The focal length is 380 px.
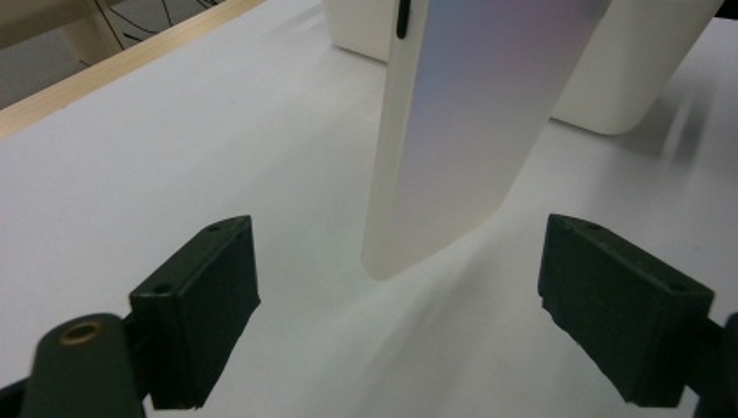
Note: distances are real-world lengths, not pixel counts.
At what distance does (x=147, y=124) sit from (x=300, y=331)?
22.4 centimetres

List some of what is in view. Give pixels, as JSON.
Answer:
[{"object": "held white slab", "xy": [462, 131]}]

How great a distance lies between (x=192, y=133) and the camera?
0.289m

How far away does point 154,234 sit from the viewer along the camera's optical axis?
22.7 cm

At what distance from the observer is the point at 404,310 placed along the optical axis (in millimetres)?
188

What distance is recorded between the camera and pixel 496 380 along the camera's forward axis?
16.5cm

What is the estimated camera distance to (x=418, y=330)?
0.181 metres

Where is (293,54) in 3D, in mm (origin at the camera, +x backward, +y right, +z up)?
(-359, -72, 147)

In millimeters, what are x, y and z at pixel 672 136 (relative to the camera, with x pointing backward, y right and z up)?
(-259, 210, 50)

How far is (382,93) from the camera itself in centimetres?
30.8

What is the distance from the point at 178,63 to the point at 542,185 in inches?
13.39

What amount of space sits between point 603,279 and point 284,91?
293 mm

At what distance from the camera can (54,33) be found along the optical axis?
6.162 feet

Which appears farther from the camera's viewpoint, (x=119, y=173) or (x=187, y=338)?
(x=119, y=173)

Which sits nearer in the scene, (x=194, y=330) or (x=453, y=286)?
(x=194, y=330)

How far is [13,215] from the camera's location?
243mm

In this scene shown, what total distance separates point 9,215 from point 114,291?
0.362ft

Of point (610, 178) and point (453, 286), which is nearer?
point (453, 286)
